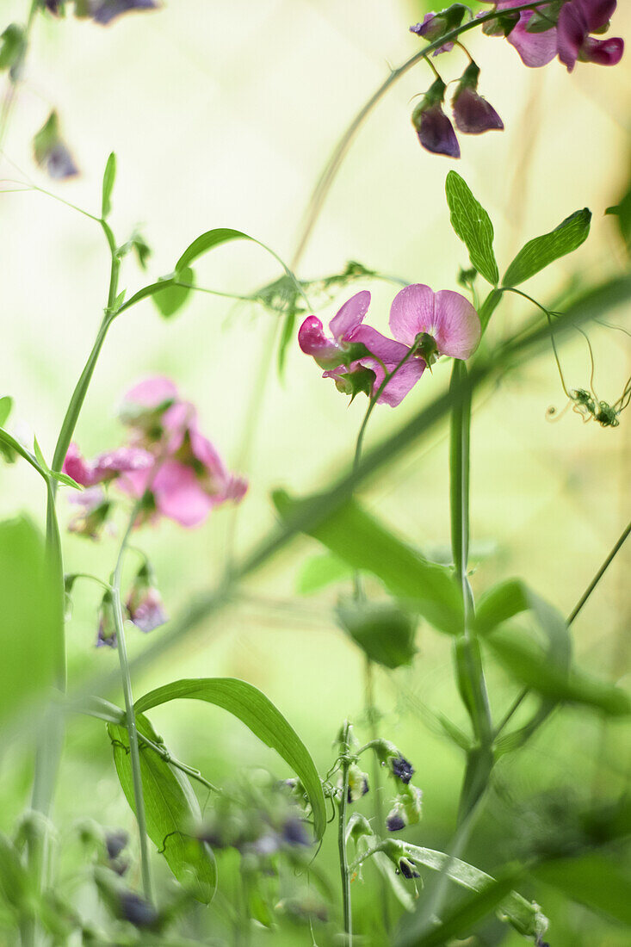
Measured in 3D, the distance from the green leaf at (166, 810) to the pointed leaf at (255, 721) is 3.9 centimeters.
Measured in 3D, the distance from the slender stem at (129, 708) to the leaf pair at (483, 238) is 14.8 centimeters.
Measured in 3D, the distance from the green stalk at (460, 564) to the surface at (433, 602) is 6.2 centimeters.
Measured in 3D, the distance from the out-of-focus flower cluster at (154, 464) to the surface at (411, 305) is 9.3 centimeters.
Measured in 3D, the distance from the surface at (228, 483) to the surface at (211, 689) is 8.1 centimeters.
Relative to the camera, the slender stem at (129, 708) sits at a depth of 27.7 centimeters.
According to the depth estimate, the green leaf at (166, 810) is 30.5 centimeters from the camera.
